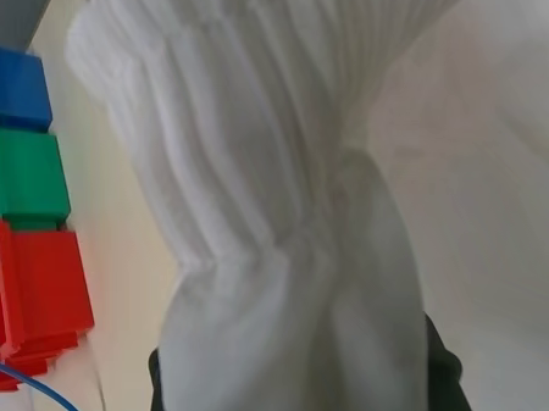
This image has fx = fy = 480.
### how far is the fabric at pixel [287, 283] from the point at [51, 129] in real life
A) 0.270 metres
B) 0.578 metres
B

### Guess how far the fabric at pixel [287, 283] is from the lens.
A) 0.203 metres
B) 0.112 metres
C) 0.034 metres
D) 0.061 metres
D

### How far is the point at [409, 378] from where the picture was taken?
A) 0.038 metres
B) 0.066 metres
B

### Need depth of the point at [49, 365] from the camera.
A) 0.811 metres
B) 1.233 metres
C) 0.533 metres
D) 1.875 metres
C

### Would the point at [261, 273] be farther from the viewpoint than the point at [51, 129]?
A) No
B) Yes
A

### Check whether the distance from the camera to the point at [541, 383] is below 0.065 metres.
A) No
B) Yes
A

